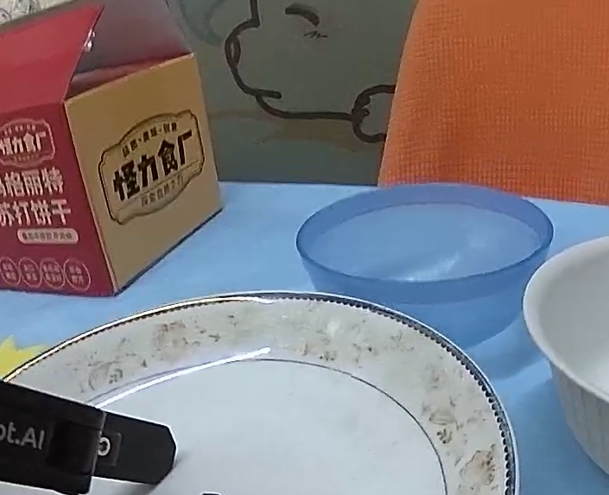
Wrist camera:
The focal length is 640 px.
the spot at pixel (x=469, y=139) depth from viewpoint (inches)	31.4
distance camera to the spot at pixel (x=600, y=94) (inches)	27.0
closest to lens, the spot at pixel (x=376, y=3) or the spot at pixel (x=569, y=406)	spot at pixel (x=569, y=406)
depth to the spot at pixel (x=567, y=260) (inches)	8.0
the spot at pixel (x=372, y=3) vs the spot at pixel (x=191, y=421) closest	spot at pixel (x=191, y=421)
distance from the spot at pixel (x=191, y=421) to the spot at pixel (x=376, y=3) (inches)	51.5
